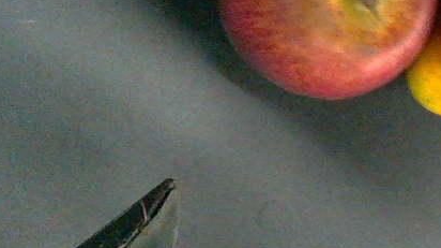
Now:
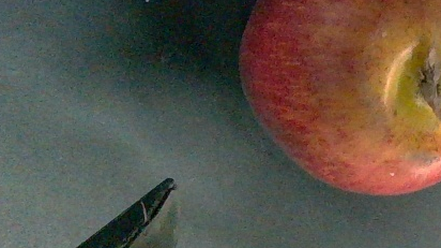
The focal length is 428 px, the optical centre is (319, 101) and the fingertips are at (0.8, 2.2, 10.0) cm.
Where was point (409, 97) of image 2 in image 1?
[351, 1]
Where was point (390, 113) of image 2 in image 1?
[336, 13]
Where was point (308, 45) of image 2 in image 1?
out of view
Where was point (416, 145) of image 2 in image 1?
[360, 40]
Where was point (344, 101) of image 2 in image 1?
[300, 3]
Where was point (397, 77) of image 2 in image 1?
out of view
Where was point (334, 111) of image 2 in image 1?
[293, 12]
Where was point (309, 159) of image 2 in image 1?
[277, 61]
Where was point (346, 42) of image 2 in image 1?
out of view
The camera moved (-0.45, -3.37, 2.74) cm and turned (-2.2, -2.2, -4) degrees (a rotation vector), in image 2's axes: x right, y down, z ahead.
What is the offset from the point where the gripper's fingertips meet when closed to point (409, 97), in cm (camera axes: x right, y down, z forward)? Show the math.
Same point in image 1: (351, 1)
Lens distortion: small
With the camera's turn undone = (351, 1) rotated by (2.2, 2.2, 4) degrees = (376, -14)
Disparity in y = -14 - 97 = -111 px
Pixels from centre = -14 - 101 = -115 px
Depth = (focal length · move down - pixels from centre · move ahead) / disparity = (428 · (-3.37) - (-115) · 2.74) / (-111) = (-1442.36 - (-315.1)) / (-111) = -1127.26 / (-111) = 10.2 cm
Right of the camera = (x - centre x) · depth / focal length = (409 - 319) · 10.2 / 428 = 2.1 cm
Down from the camera = (y - centre y) · depth / focal length = (97 - 101) · 10.2 / 428 = -0.1 cm
Offset = (right, down, depth) - fingertips = (2.1, -0.1, 10.2) - (0.8, 2.2, 10.0) = (1.3, -2.3, 0.2) cm
Between the fingers? no
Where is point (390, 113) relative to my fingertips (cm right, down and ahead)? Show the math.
Same point in image 1: (336, 13)
Lens distortion: small
With the camera's turn undone = (336, 13) rotated by (2.2, 2.2, 4) degrees = (359, -3)
Disparity in y = -3 - 113 = -116 px
Pixels from centre = -3 - 101 = -104 px
Depth = (focal length · move down - pixels from centre · move ahead) / disparity = (428 · (-3.37) - (-104) · 2.74) / (-116) = (-1442.36 - (-284.96)) / (-116) = -1157.4 / (-116) = 10.0 cm
Right of the camera = (x - centre x) · depth / focal length = (390 - 319) · 10.0 / 428 = 1.7 cm
Down from the camera = (y - centre y) · depth / focal length = (113 - 101) · 10.0 / 428 = 0.3 cm
Offset = (right, down, depth) - fingertips = (1.7, 0.3, 10.0) - (0.8, 2.2, 10.0) = (0.9, -1.9, 0.0) cm
Between the fingers? maybe
